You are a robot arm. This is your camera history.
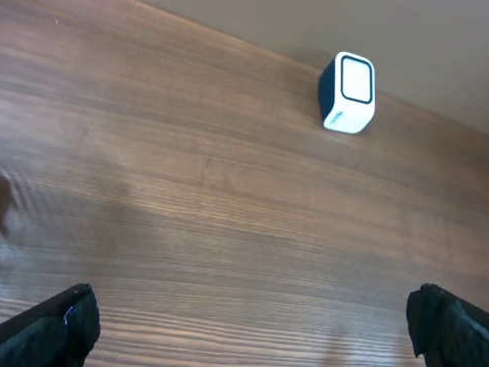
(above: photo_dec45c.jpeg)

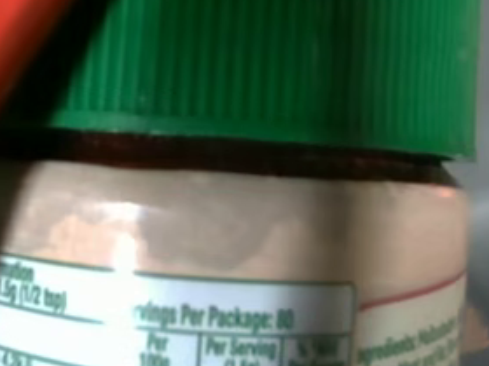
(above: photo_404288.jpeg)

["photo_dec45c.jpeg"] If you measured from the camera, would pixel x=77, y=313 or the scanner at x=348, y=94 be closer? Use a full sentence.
Out of pixel x=77, y=313 and the scanner at x=348, y=94, closest to the camera is pixel x=77, y=313.
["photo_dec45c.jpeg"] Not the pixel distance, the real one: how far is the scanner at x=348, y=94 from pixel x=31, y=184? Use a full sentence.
Taking depth into account, the scanner at x=348, y=94 and pixel x=31, y=184 are 497 mm apart.
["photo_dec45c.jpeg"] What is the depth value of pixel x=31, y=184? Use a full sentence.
The camera is separated from pixel x=31, y=184 by 396 mm.
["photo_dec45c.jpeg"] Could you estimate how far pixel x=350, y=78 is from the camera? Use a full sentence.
Pixel x=350, y=78 appears at a camera distance of 581 mm.
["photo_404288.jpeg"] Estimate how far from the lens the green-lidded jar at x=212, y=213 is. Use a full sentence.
Relative to the camera, the green-lidded jar at x=212, y=213 sits at a depth of 46 mm.
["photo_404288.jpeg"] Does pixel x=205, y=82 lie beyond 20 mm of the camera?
Yep.
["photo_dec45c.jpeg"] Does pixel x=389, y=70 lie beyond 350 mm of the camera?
Yep.
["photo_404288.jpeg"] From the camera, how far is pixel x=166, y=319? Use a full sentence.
The picture puts pixel x=166, y=319 at a depth of 46 mm.
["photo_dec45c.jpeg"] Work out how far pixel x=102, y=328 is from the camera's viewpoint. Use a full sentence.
The camera depth at pixel x=102, y=328 is 358 mm.
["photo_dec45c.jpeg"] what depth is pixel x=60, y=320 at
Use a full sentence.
Pixel x=60, y=320 appears at a camera distance of 80 mm.
